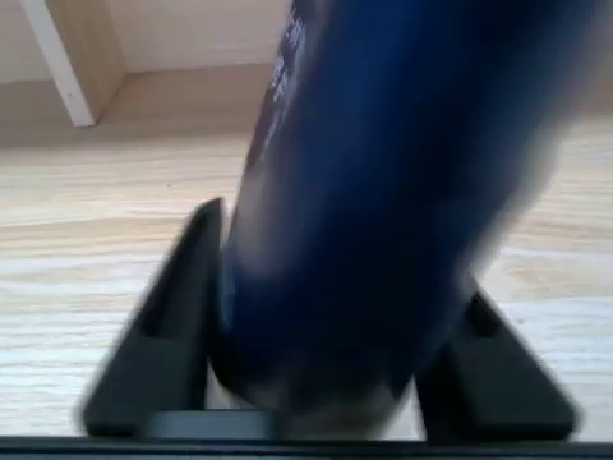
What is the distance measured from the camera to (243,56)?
366 millimetres

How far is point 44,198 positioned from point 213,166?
110 mm

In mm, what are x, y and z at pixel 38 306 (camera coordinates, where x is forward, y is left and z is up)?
(197, 133, -38)

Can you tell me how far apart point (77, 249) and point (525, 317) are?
227 mm

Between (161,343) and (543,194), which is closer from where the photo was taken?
(161,343)

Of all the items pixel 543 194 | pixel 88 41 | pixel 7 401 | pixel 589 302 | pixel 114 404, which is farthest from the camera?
pixel 88 41

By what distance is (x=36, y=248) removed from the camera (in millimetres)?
224

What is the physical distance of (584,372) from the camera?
17.4 centimetres

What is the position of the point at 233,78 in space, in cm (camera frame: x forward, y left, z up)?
(35.0, 6.3, 12.8)

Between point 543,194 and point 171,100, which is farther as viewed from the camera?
point 171,100

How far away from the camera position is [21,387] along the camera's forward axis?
0.552 feet

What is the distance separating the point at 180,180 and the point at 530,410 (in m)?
0.231

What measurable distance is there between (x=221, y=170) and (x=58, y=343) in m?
0.136

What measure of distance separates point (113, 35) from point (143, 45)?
2.9 cm

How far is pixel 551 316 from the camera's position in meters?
0.191

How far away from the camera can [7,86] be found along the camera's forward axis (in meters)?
0.372

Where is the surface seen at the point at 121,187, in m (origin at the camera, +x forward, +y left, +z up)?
(0.258, 0.118, 0.027)

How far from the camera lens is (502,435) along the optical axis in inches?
2.66

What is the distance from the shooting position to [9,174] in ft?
0.894

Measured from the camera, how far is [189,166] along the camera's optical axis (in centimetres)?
26.9

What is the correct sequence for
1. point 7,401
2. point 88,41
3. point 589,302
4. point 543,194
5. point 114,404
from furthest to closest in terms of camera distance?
point 88,41 > point 543,194 > point 589,302 > point 7,401 > point 114,404

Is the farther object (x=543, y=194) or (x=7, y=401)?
(x=543, y=194)
